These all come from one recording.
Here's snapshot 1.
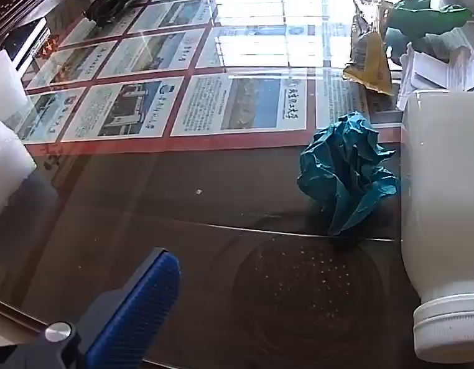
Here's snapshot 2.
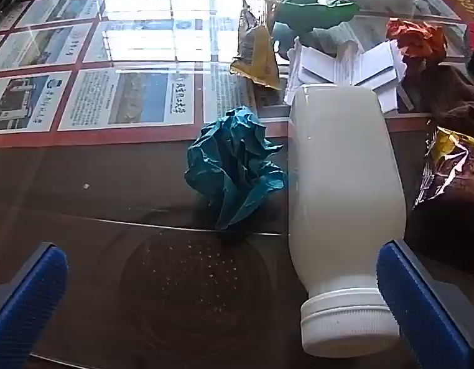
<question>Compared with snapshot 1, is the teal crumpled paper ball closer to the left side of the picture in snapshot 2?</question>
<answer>Yes</answer>
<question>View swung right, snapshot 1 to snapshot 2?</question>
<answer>Yes</answer>
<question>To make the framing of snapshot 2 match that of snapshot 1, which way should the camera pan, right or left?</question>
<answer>Left</answer>
